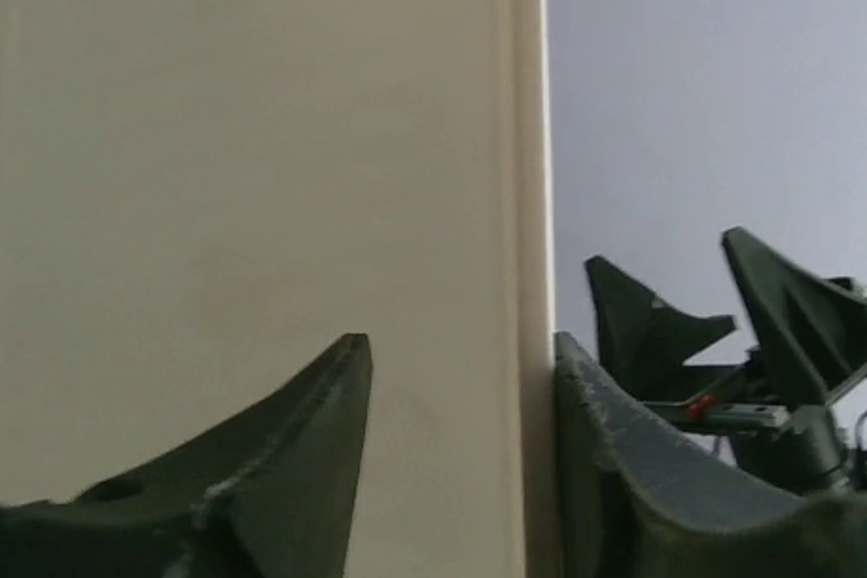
> how far is the white basket seen at column 214, row 65 off the gripper centerline, left or right? Use a full sentence.
The lateral offset of the white basket seen at column 214, row 65 from the gripper fingertips is 76mm left.
> How far in the gripper's pointing direction does the white basket seen at column 214, row 65 lie beyond the fingertips? Use a full sentence.
Measured along the approach axis, the fingertips are short of the white basket seen at column 214, row 65 by 103mm.
